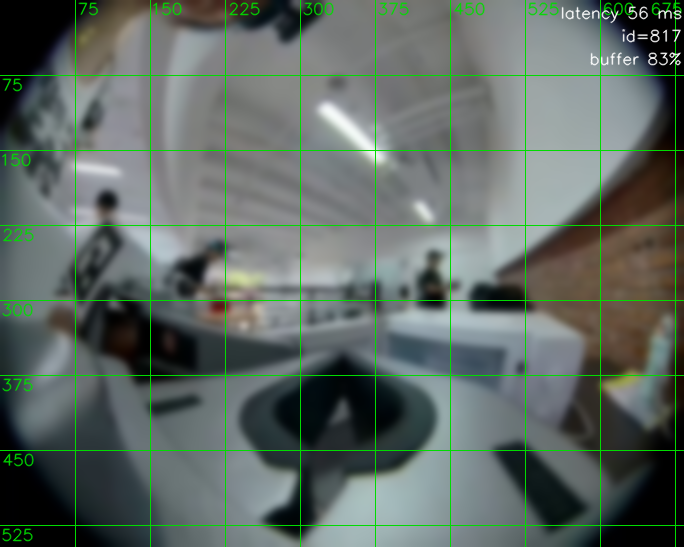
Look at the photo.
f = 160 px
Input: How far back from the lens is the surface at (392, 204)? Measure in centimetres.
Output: 424 centimetres
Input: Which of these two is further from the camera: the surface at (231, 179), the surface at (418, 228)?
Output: The surface at (418, 228)
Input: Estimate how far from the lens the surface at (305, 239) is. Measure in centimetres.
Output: 565 centimetres
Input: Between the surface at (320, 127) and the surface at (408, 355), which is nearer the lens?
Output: The surface at (408, 355)
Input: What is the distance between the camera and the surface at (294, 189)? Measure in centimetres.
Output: 349 centimetres
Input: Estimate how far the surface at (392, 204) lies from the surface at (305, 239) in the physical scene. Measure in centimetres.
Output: 320 centimetres
